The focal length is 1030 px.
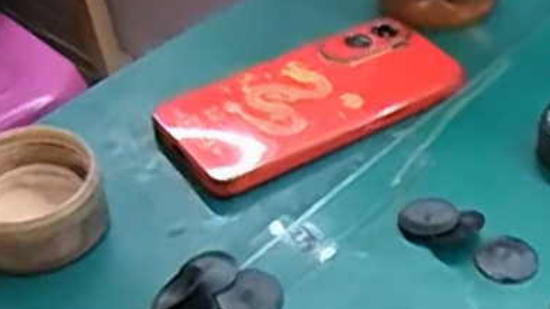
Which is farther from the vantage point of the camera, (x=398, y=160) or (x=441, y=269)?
(x=398, y=160)

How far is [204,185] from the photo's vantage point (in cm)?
50.1

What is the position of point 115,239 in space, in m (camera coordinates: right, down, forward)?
(-0.075, 0.040, 0.492)

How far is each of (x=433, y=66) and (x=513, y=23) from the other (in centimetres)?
7.9

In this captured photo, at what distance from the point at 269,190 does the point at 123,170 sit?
0.076 metres

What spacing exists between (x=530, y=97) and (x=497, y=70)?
0.090 feet

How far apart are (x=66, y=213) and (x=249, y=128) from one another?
0.107m

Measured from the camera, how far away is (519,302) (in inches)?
17.51

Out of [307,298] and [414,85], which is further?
[414,85]

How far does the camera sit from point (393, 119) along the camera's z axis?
542 mm

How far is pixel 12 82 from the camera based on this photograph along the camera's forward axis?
0.979m

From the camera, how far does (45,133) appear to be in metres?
0.495

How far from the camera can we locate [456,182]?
1.649 ft

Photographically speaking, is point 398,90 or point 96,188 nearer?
point 96,188

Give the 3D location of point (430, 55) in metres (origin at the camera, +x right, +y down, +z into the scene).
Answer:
(0.088, -0.056, 0.578)

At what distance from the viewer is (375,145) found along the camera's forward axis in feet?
1.736

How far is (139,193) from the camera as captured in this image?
0.516m

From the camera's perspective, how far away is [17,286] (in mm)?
469

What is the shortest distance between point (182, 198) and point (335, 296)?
3.88 inches

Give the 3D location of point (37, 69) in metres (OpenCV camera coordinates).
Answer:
(-0.225, -0.081, 0.990)

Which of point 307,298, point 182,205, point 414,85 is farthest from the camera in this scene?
point 414,85

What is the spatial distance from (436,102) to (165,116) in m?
0.145

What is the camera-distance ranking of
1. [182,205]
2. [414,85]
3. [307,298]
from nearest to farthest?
[307,298] → [182,205] → [414,85]
